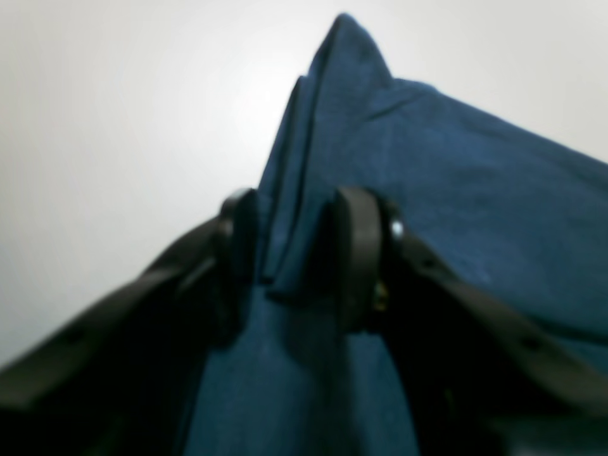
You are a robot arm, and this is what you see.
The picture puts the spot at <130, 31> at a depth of 120mm.
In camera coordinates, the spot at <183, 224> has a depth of 115mm.
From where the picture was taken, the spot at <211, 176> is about 118mm away.
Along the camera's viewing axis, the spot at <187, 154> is 117mm out.
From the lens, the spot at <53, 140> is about 110mm away.
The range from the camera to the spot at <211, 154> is 119mm.
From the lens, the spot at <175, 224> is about 114mm away.
